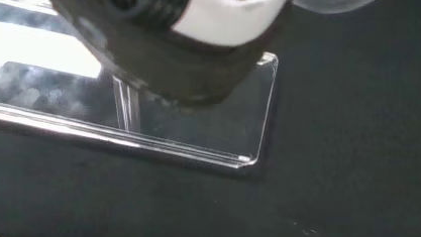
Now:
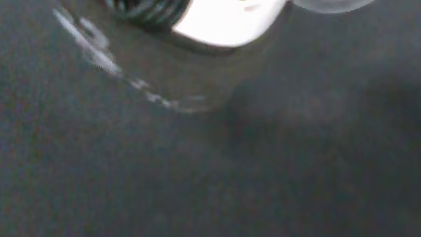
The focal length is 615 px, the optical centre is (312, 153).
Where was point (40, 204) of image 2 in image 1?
[385, 232]
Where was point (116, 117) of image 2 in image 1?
[412, 204]
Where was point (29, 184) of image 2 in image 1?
[381, 224]
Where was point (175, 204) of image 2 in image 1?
out of view
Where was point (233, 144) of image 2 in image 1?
out of view
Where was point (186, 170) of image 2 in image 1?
out of view
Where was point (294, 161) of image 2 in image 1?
out of view
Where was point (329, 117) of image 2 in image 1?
out of view
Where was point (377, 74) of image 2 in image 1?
out of view
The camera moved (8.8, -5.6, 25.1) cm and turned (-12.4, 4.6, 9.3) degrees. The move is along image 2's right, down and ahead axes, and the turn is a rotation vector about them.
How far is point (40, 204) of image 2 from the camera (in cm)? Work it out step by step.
In image 1: (385, 232)
Lens distortion: small
Without the rotation = (385, 232) rotated by (12.4, -4.6, -9.3) degrees = (336, 90)
Shift in x = 336 - 40 = 296 px
Pixels from centre = 336 - 312 = 24 px
Depth = (focal length * move right - pixels from centre * move ahead) / shift = (615 * 8.8 - 24 * 25.1) / 296 = (5412 - 602.4) / 296 = 4809.6 / 296 = 16.2 cm
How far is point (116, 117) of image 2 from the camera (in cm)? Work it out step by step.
In image 1: (412, 204)
Lens distortion: small
Without the rotation = (412, 204) rotated by (12.4, -4.6, -9.3) degrees = (359, 58)
Shift in x = 359 - 116 = 243 px
Pixels from centre = 359 - 312 = 47 px
Depth = (focal length * move right - pixels from centre * move ahead) / shift = (615 * 8.8 - 47 * 25.1) / 243 = (5412 - 1179.7) / 243 = 4232.3 / 243 = 17.4 cm
